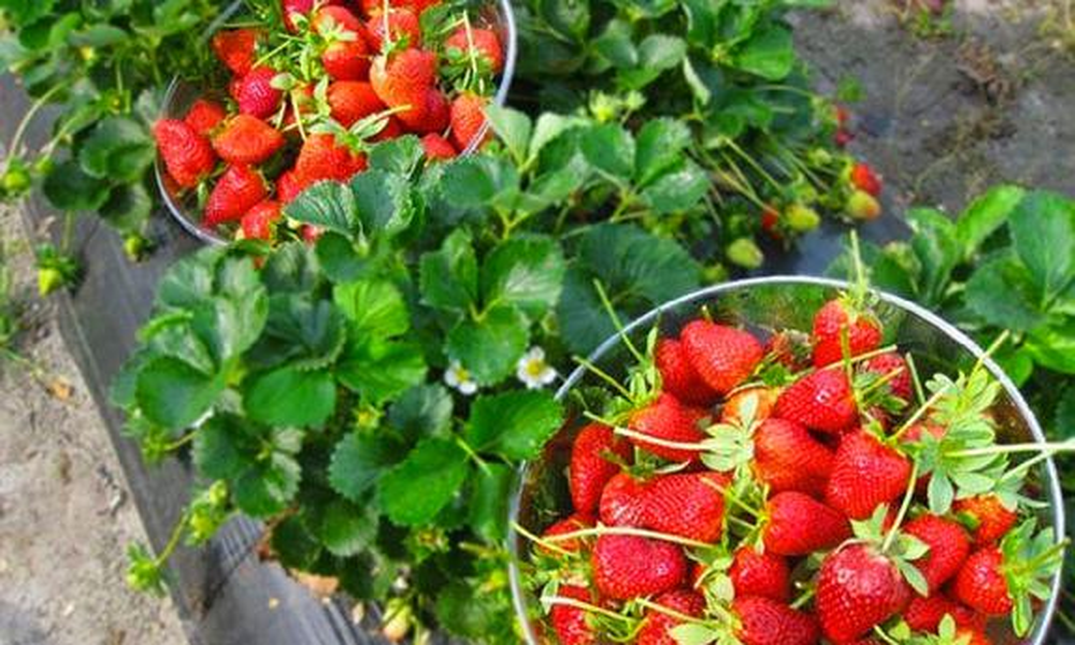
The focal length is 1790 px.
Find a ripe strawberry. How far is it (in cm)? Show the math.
Pixel: (859, 591)
Opposite edges: (825, 634), (885, 556)
Size in the image = √((885 − 825)² + (634 − 556)²) = 98 px
Real size ≈ 3.9 cm
Depth = focal length × real size ÷ size in the image = 1790 × 3.9 ÷ 98 = 71.2 cm
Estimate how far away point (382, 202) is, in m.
0.857
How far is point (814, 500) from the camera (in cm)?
74.2
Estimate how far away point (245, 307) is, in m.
0.826
